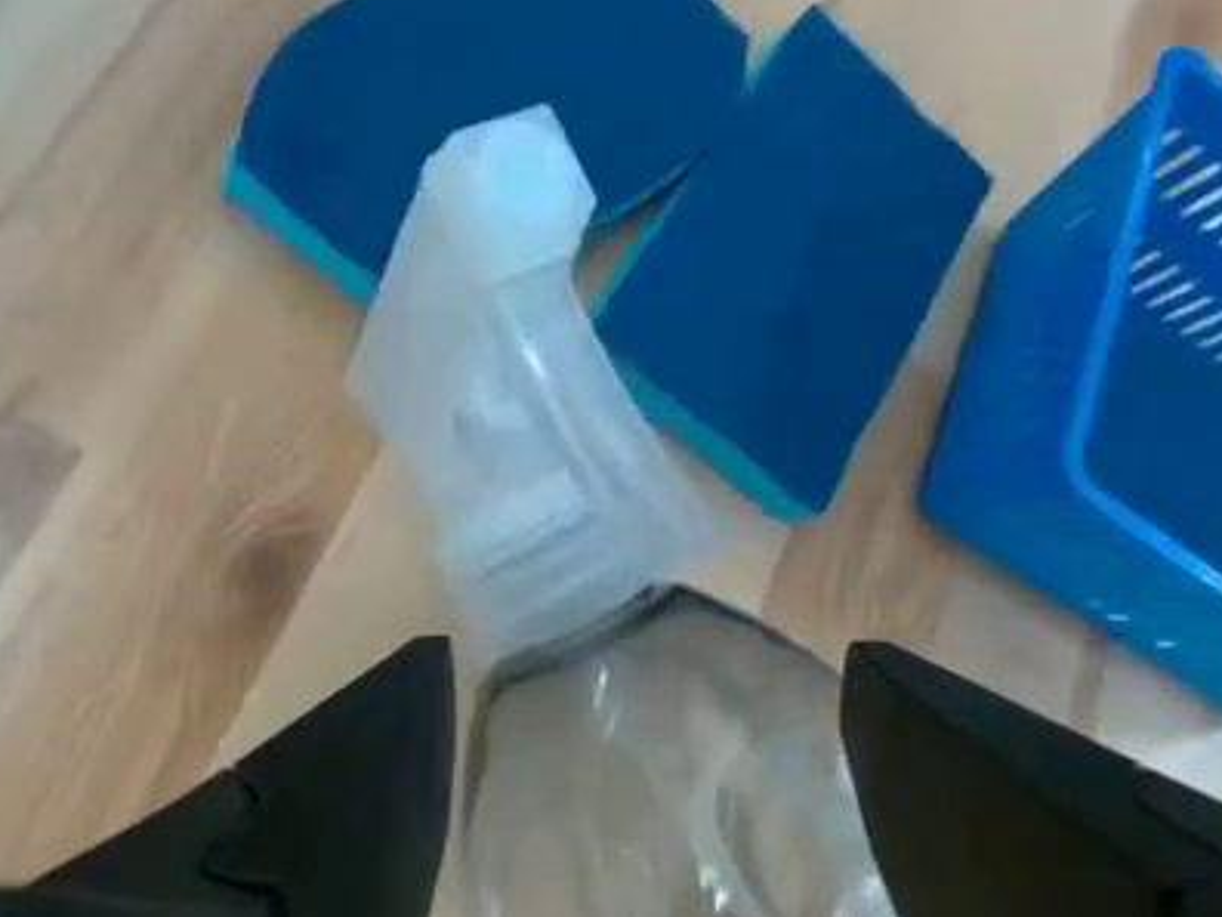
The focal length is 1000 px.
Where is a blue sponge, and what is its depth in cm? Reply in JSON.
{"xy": [788, 267], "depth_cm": 22.1}
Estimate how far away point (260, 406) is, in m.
0.183
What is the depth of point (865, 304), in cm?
22.6
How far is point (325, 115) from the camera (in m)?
0.187
